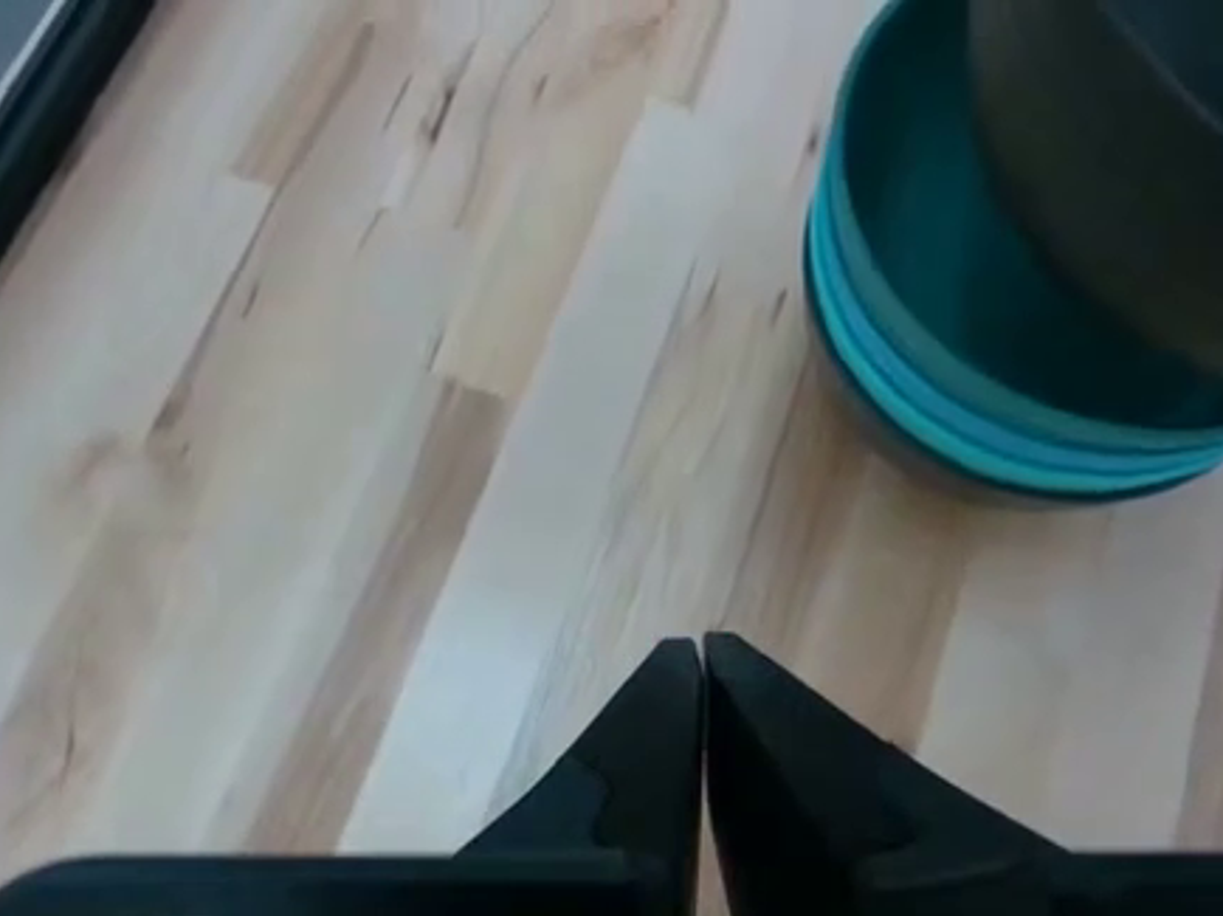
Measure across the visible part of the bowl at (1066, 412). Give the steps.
Real size ~ 13.2 cm
Edges: (838, 119), (1175, 482)
Apparent size = sqrt((1175 - 838)**2 + (482 - 119)**2) = 495 px
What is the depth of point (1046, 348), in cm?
22.0
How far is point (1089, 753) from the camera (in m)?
0.308
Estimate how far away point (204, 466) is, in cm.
34.6
